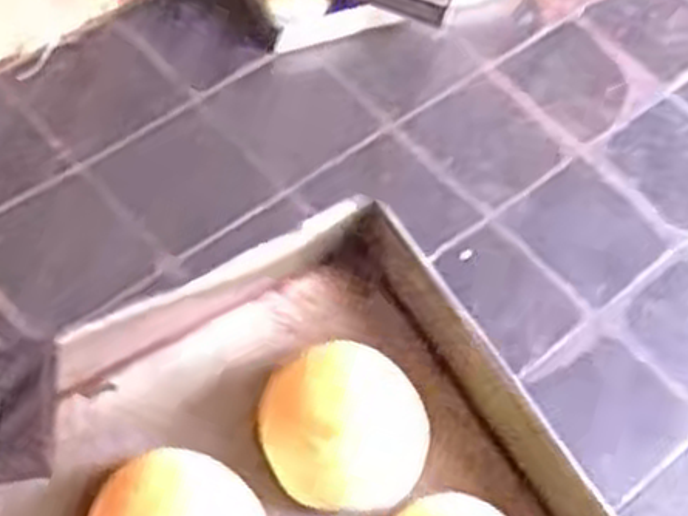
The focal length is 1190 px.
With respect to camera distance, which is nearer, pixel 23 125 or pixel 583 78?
pixel 23 125

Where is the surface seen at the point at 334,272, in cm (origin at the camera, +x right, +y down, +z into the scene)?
(-0.6, 0.9, 76.1)

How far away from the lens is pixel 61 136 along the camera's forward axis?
1.713 meters

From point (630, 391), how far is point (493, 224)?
0.303 m

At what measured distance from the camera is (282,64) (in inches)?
71.62

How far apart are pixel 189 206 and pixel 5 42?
1.404ft

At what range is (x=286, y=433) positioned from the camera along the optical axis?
68.8 cm

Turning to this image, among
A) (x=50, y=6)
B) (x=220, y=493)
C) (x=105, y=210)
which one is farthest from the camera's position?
(x=50, y=6)

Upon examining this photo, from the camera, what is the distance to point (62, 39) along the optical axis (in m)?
1.847

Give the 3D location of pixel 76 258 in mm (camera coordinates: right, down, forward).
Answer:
(-369, 1, 1640)

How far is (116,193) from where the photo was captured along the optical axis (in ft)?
5.549

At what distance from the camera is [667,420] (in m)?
1.609

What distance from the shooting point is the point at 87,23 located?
6.027ft

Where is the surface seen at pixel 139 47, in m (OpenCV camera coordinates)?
(-0.310, -0.320, 1.817)

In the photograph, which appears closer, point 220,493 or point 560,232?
point 220,493

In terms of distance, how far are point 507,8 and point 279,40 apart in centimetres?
39.4

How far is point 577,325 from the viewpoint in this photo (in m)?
1.660

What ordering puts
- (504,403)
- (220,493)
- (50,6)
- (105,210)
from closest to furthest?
1. (220,493)
2. (504,403)
3. (105,210)
4. (50,6)

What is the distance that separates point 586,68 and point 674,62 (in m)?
0.157

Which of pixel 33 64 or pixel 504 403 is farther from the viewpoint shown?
pixel 33 64

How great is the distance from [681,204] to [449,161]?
0.357m

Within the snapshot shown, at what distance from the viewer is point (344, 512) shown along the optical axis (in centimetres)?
69.1

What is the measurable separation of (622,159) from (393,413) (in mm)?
1259
